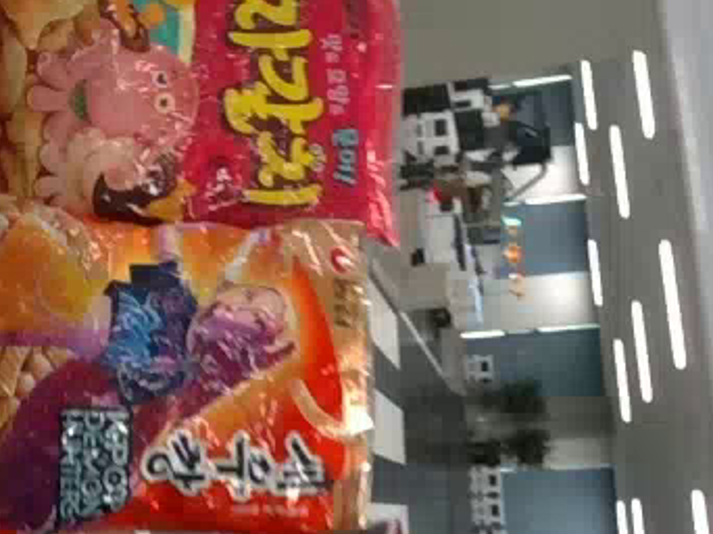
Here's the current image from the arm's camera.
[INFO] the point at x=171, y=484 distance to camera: 35.0 centimeters
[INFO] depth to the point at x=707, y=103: 41.5 centimeters
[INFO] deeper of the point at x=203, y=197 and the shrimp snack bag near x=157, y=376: the point at x=203, y=197
